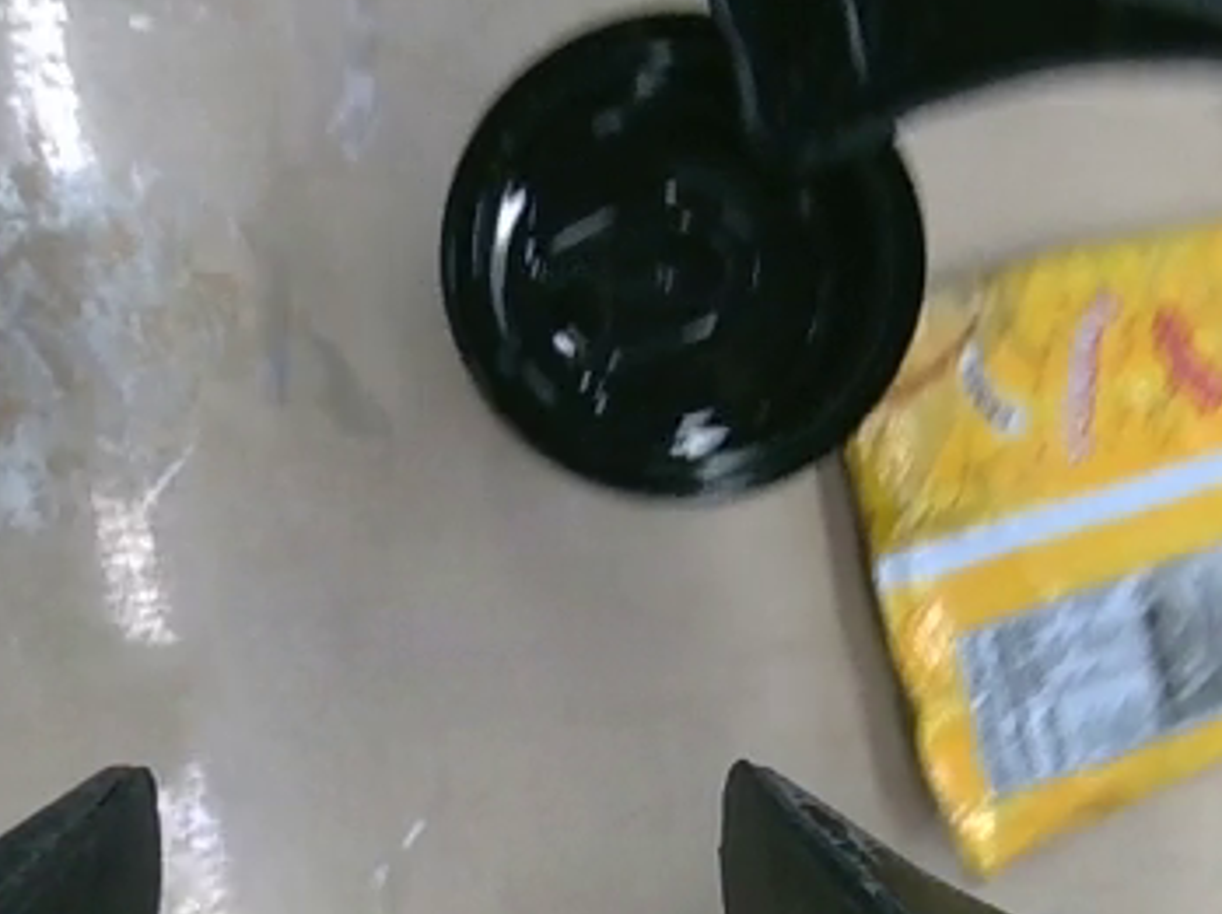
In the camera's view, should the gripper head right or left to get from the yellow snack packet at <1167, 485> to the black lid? Left
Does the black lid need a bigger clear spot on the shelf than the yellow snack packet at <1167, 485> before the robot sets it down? No
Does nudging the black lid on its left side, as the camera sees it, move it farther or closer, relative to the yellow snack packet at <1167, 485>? Closer
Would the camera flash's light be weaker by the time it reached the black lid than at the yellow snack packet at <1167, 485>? No
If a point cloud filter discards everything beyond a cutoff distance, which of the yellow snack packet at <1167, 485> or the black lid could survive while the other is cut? The black lid
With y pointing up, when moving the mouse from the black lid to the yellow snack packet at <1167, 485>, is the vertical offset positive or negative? Negative
